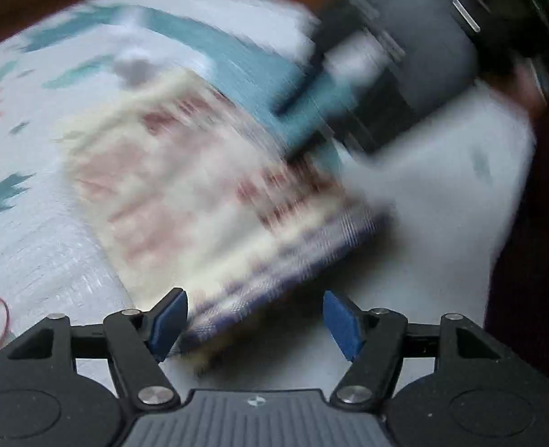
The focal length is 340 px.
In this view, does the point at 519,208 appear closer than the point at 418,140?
Yes

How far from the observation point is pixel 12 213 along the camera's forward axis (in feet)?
0.74

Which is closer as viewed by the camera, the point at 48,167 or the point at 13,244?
the point at 13,244

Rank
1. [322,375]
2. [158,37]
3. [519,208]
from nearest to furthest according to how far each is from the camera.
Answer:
[322,375], [519,208], [158,37]

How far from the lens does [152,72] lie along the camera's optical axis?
36.1 cm

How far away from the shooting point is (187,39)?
425mm

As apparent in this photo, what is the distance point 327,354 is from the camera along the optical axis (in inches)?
6.80

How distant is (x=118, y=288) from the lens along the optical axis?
19.3cm

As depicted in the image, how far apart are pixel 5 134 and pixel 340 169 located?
378 millimetres

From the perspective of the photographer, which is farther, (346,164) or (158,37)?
(158,37)

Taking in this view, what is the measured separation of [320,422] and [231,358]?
127 mm

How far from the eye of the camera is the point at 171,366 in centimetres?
16.5

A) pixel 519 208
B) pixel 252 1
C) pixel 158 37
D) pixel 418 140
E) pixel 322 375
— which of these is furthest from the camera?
pixel 252 1

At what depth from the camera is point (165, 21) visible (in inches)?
19.09

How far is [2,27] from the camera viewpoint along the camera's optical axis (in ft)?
2.25

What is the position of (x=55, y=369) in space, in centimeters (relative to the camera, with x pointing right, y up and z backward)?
(-4.8, -3.3, -5.8)

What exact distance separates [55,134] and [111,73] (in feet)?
0.41

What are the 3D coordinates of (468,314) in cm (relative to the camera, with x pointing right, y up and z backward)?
(12.5, -5.9, -18.6)

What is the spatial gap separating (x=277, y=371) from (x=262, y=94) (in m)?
0.26

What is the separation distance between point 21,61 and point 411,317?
2.319 feet

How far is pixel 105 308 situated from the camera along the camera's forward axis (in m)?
0.18

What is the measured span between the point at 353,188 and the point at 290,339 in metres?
0.12

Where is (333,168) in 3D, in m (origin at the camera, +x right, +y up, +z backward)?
(0.046, 0.043, -0.260)
